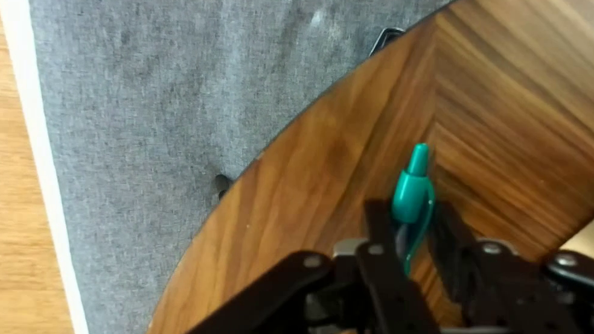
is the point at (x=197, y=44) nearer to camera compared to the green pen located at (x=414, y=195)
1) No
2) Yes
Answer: 1)
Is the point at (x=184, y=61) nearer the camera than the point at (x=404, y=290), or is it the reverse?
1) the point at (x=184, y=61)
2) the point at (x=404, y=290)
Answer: 2)
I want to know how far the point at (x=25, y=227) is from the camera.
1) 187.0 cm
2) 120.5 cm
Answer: 2)
